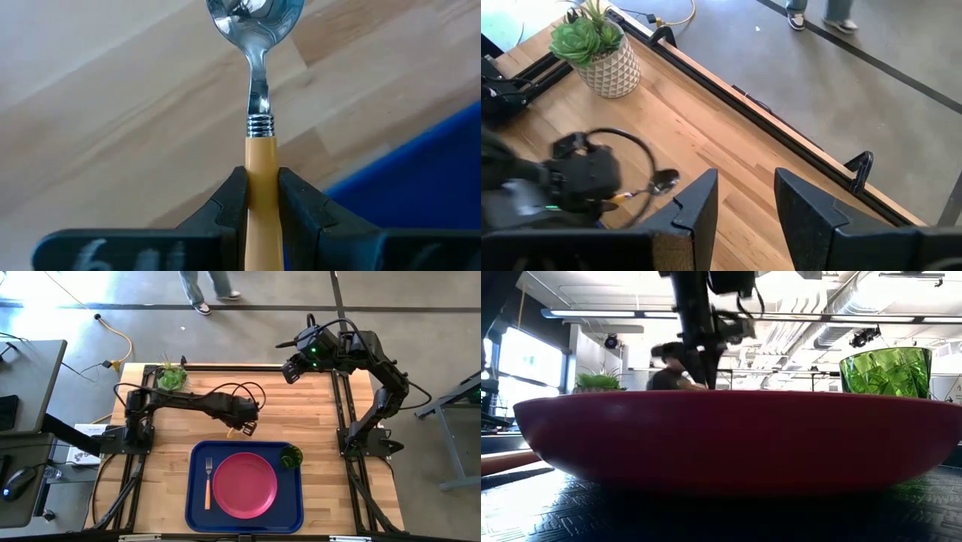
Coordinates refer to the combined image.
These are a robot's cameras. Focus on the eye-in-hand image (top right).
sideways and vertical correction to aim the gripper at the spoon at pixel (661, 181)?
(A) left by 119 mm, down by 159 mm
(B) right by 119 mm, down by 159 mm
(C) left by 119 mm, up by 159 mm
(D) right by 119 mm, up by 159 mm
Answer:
(A) left by 119 mm, down by 159 mm
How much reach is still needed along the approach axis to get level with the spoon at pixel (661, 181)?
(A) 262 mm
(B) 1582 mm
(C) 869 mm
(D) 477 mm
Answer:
(A) 262 mm
